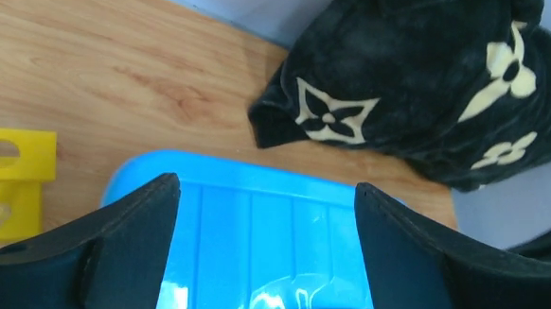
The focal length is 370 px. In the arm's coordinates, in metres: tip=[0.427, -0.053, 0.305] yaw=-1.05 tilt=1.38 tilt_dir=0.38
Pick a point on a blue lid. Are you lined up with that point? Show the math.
Blue lid: pixel (266, 245)
Spot straight below the gripper: (86, 259)
Gap right in the picture ≈ 0.082 m
Gap up in the picture ≈ 0.002 m
Picture right, in the arm's axes = (cos(yaw), sin(yaw)) = (cos(-1.05), sin(-1.05)) = (0.498, -0.867)
Picture up, in the arm's axes = (-sin(yaw), cos(yaw)) = (0.867, 0.498)
Move = gap right × picture right + gap up × picture up = 0.082 × (0.498, -0.867) + 0.002 × (0.867, 0.498) = (0.043, -0.070) m
Target = tip + move = (0.427, -0.053) + (0.043, -0.070) = (0.470, -0.123) m
Length of the move = √(0.043² + (-0.070)²) = 0.082 m
Lined up (within 0.02 m)? 0.082 ≥ 0.02, so no
